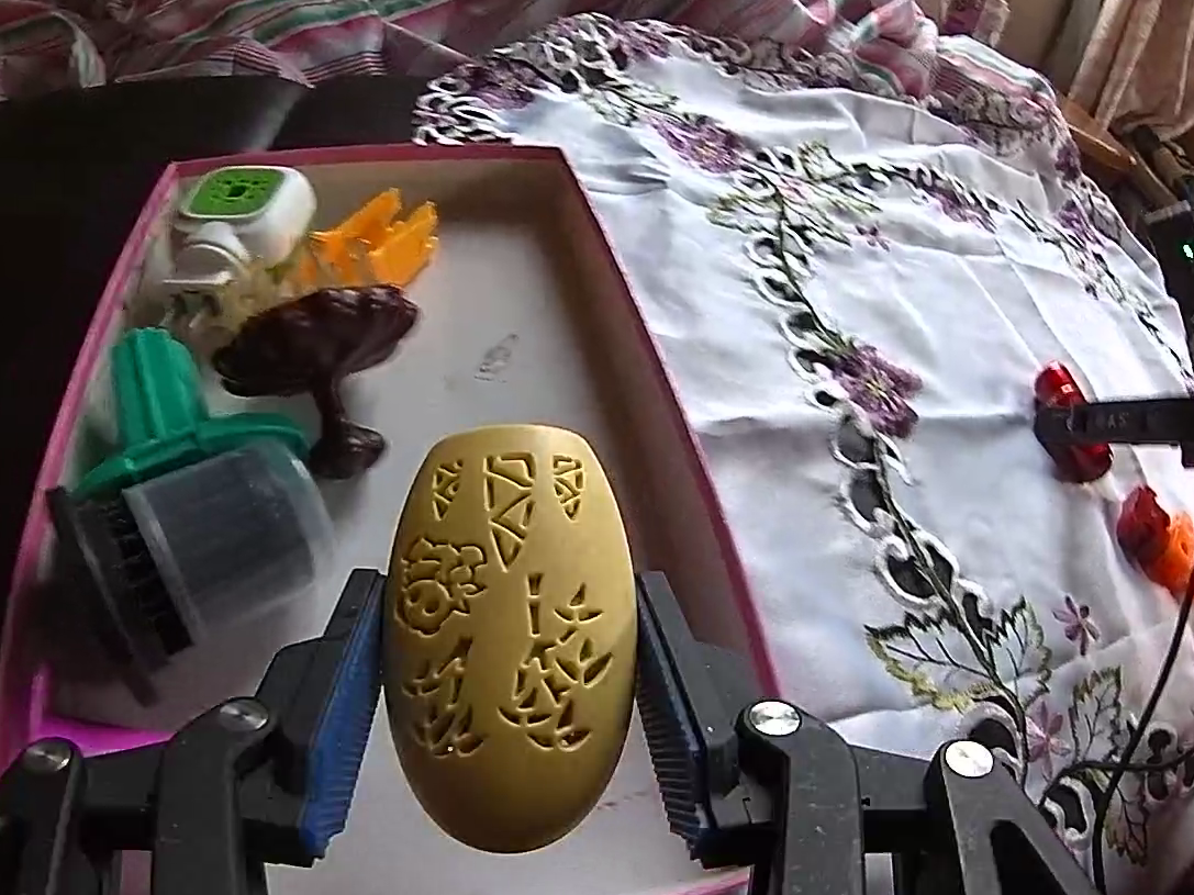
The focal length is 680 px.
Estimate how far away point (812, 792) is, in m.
0.06
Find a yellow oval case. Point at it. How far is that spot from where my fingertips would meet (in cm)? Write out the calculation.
Where the fingertips would meet: pixel (502, 586), depth ≈ 13.1 cm
Yellow oval case: pixel (512, 611), depth ≈ 9.8 cm
Ahead = object depth − fingertip depth = 9.8 − 13.1 = -3.3 cm
Right of the fingertips ≈ 0.1 cm
Down from the fingertips ≈ -0.5 cm
Total distance = √(ahead² + right² + down²) = √((-3.3)² + 0.1² + (-0.5)²) = 3.3 cm
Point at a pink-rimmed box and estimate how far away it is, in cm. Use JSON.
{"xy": [531, 328], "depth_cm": 26.2}
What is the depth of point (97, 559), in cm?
12.5
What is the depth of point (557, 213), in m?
0.30
